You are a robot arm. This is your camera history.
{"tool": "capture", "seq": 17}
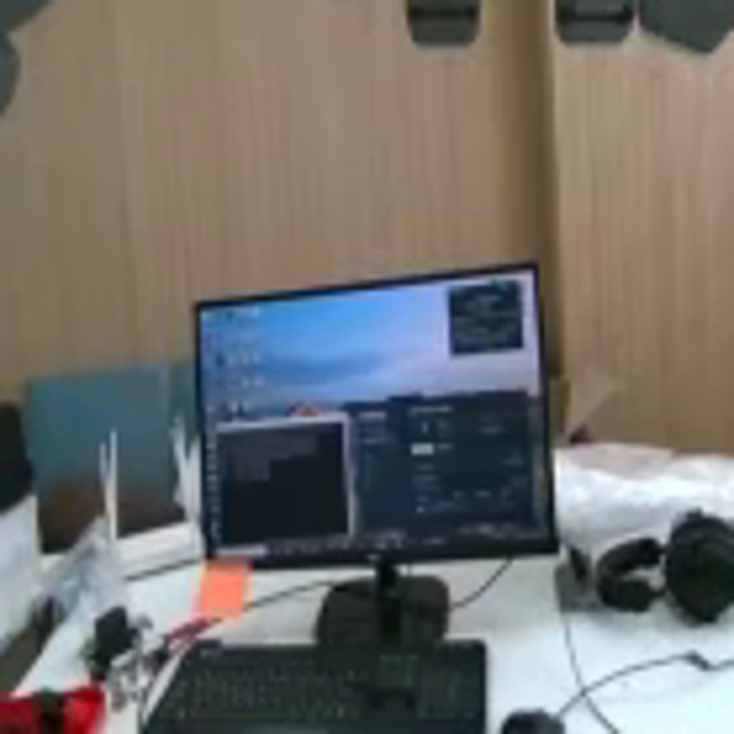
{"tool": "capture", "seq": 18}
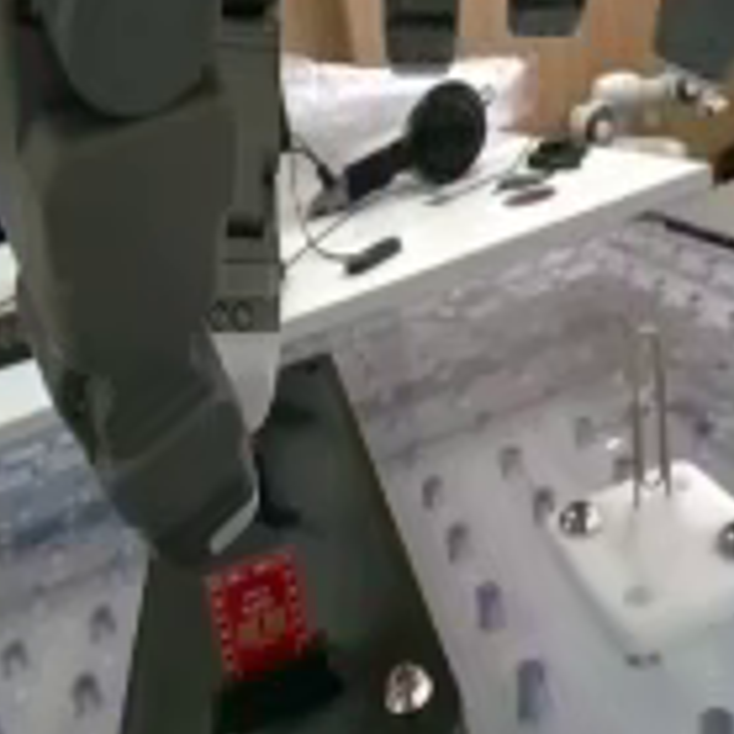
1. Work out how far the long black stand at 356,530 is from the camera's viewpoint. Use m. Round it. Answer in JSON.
{"result_m": 0.2}
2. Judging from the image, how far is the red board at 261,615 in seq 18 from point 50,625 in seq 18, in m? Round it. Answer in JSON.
{"result_m": 0.1}
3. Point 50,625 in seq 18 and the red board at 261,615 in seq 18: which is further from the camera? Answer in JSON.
{"result": "point 50,625 in seq 18"}
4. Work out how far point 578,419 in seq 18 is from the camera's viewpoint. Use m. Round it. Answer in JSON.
{"result_m": 0.2}
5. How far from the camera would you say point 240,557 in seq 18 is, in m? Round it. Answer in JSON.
{"result_m": 0.2}
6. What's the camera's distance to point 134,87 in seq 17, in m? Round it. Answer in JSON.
{"result_m": 2.8}
